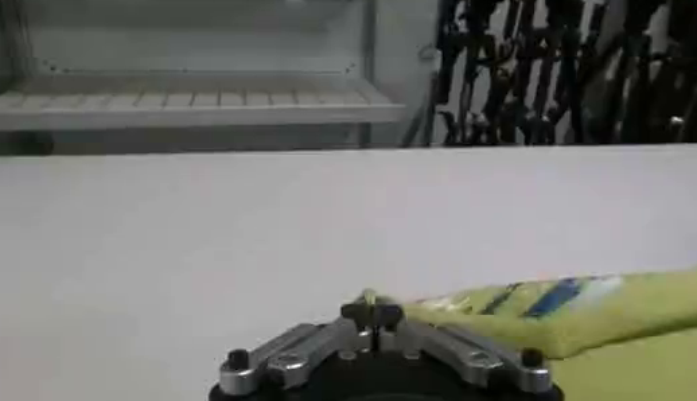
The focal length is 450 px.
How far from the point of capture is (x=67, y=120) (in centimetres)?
86.9

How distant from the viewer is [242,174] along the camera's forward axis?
18.54 inches

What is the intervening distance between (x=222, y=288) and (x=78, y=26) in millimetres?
1127

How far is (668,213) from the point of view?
0.439m

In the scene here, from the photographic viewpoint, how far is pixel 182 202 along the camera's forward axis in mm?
406

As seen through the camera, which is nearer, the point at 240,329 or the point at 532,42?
the point at 240,329

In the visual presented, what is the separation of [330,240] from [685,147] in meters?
0.594

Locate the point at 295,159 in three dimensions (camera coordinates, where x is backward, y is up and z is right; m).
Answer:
(-0.520, 0.048, -0.062)

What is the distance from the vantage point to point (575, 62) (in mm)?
1349

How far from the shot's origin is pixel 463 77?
3.800ft

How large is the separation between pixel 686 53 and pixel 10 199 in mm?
1547

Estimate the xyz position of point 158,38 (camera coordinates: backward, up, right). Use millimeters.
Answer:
(-1167, 429, -505)

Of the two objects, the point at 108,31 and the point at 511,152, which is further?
the point at 108,31

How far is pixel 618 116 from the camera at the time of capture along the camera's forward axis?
1.311 metres

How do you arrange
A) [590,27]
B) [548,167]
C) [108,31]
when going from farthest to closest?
1. [590,27]
2. [108,31]
3. [548,167]

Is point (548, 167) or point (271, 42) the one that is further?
point (271, 42)

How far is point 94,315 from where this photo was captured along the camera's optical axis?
26.6 centimetres

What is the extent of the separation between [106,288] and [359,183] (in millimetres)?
257

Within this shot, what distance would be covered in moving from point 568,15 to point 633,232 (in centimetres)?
103.8

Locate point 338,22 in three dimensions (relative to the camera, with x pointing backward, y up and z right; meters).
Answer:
(-1.267, 0.509, -0.029)

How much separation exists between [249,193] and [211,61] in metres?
0.924

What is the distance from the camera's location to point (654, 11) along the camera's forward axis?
1.282 meters

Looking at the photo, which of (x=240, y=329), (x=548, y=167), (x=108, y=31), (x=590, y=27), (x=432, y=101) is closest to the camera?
(x=240, y=329)
